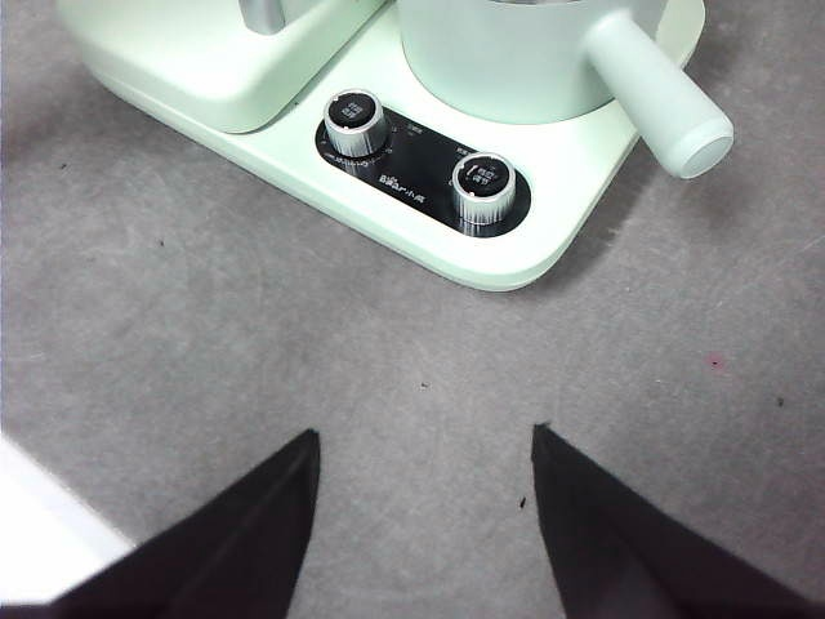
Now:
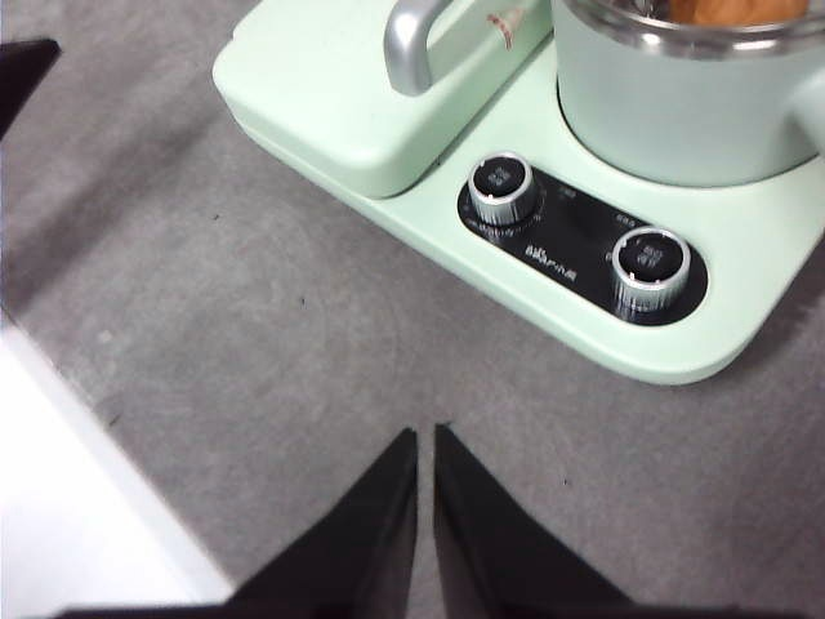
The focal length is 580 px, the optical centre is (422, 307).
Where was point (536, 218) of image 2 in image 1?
[388, 151]
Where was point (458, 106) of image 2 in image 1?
[312, 48]
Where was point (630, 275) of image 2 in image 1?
[469, 193]
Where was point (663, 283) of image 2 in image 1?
[496, 196]
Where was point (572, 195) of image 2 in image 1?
[419, 131]
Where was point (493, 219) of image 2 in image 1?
[348, 151]
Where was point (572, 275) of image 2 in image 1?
[421, 198]
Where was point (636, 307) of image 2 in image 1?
[475, 222]
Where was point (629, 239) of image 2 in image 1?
[466, 162]
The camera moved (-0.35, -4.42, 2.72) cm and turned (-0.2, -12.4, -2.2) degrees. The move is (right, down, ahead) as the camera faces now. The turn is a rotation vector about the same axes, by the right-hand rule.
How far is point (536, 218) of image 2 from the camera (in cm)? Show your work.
In image 1: (388, 151)
Lens distortion: small
Without the rotation = (388, 151) rotated by (0.2, 12.4, 2.2) degrees = (521, 148)
Shift in y = 148 − 218 = -70 px
Pixels from centre = 148 − 307 = -159 px
Depth = (focal length × move down − pixels from centre × move ahead) / shift = (580 × (-4.42) − (-159) × 2.72) / (-70) = (-2563.6 − (-432.48)) / (-70) = -2131.12 / (-70) = 30.4 cm
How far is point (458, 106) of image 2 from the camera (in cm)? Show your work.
In image 1: (312, 48)
Lens distortion: small
Without the rotation = (312, 48) rotated by (0.2, 12.4, 2.2) degrees = (449, 48)
Shift in y = 48 − 106 = -58 px
Pixels from centre = 48 − 307 = -259 px
Depth = (focal length × move down − pixels from centre × move ahead) / shift = (580 × (-4.42) − (-259) × 2.72) / (-58) = (-2563.6 − (-704.48)) / (-58) = -1859.12 / (-58) = 32.1 cm
